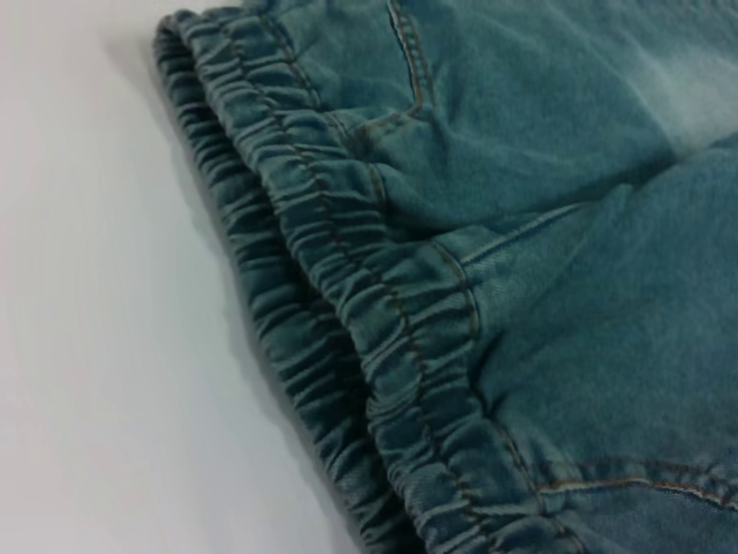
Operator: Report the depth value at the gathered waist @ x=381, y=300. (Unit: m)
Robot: It's roughly 0.216 m from the lens.
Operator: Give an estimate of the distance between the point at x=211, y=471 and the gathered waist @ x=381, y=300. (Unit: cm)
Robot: 7.0 cm
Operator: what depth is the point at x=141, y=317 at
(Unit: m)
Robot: Estimated at 0.200 m.
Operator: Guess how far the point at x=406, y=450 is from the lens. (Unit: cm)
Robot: Roughly 20.3 cm.
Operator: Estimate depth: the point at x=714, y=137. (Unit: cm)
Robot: Looks like 39.7 cm.
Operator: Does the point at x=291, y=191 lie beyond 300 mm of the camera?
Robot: no
